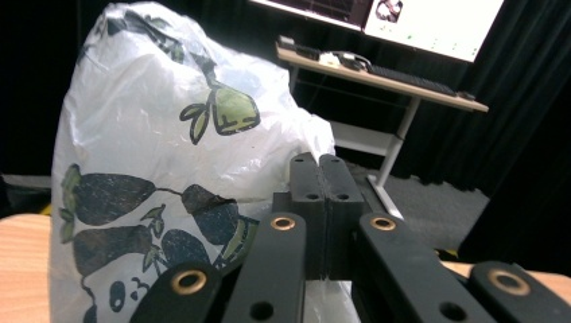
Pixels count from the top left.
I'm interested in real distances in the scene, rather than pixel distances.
Between point (x=206, y=109) and point (x=38, y=304), the distance is 0.9 feet.
Point (x=462, y=226) lies at roughly 5.8 feet from the camera.
Between point (x=38, y=304) and point (x=437, y=221), the one lying at greater depth is point (x=437, y=221).
Comparing point (x=206, y=109) and point (x=478, y=129), the smaller distance from the camera belongs to point (x=206, y=109).
For point (x=329, y=30) versus point (x=350, y=224), the deeper object is point (x=329, y=30).
